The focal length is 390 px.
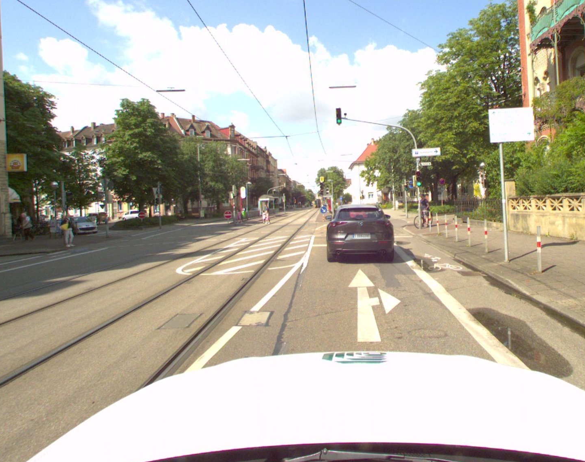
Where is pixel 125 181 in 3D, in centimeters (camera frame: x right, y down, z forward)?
(-1720, -537, 4450)

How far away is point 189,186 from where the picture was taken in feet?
179

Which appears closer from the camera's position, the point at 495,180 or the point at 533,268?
the point at 533,268

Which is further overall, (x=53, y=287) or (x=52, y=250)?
(x=52, y=250)

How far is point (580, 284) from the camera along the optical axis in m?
6.05

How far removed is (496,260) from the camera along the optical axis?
8756mm

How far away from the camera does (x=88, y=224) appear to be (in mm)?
34762

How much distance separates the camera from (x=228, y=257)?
12569 millimetres

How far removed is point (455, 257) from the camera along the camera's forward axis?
10.6 metres

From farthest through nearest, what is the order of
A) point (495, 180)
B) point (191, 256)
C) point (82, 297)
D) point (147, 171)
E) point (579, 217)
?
point (147, 171) > point (495, 180) > point (191, 256) > point (579, 217) > point (82, 297)

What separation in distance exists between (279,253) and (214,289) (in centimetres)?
485

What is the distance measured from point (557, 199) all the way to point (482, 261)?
4.86m

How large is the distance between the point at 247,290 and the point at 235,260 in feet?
14.3

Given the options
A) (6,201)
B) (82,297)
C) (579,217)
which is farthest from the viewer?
(6,201)

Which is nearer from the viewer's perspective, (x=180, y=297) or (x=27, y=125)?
(x=180, y=297)

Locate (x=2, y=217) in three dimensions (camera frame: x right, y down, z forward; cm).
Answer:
(-1644, -90, 2559)

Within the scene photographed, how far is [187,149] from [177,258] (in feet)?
168

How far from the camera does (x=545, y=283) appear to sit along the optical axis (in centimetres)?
641

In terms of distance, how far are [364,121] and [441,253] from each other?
35.9ft

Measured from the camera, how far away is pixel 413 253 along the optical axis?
11446mm

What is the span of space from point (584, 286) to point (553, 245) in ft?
15.1

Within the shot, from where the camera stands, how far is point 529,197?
42.8ft

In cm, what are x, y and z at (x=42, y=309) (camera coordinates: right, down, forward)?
(-394, 122, 717)
